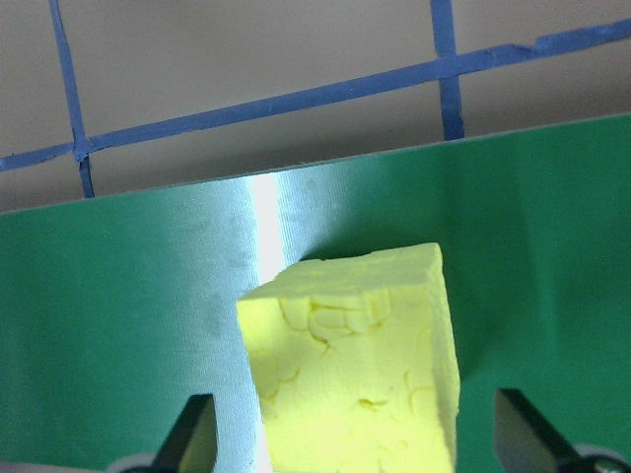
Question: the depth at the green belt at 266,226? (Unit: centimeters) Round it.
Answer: About 20cm from the camera.

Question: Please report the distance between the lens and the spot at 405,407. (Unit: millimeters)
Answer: I'd estimate 131mm.

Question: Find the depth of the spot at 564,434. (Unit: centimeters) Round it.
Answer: Somewhere near 17cm.

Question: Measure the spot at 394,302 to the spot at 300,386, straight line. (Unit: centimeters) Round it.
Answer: They're about 4cm apart.

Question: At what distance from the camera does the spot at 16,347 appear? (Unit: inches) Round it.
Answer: 10in from the camera.

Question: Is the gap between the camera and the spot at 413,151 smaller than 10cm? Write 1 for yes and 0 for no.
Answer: 0

